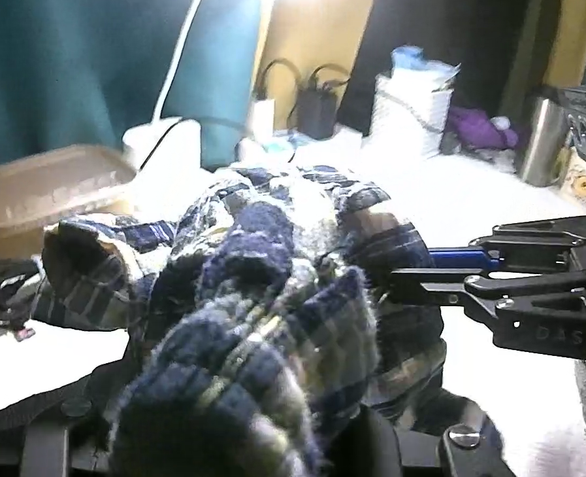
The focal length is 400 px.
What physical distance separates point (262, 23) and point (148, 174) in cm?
19.3

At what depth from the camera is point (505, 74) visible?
866 millimetres

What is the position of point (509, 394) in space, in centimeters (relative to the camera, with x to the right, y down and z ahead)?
(17.2, 11.7, 26.0)

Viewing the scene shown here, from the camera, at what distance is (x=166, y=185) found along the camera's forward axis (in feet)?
1.267

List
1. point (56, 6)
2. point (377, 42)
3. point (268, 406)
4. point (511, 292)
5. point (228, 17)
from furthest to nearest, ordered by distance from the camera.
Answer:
point (377, 42) → point (228, 17) → point (56, 6) → point (511, 292) → point (268, 406)

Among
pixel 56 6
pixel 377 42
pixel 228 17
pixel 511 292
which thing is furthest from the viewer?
pixel 377 42

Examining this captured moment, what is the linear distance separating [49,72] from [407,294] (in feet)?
1.112

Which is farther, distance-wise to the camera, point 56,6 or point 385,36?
point 385,36

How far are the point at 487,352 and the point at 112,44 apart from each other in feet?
1.398

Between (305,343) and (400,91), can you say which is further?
(400,91)

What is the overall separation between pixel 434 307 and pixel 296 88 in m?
0.421

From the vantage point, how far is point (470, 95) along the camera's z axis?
0.785 m

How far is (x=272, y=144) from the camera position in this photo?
50.3 centimetres

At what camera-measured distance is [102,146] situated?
36.2cm

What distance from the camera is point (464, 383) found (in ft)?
0.874

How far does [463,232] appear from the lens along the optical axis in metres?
0.443

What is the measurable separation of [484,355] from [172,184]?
333 mm

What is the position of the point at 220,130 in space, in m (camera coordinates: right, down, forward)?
(-0.080, -0.123, 0.440)

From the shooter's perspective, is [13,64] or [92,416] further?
[13,64]

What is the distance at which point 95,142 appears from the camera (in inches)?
14.24

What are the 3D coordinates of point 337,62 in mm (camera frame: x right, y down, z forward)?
(70, -244, 525)

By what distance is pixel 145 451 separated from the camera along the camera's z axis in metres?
0.058

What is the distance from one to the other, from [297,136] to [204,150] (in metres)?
0.146
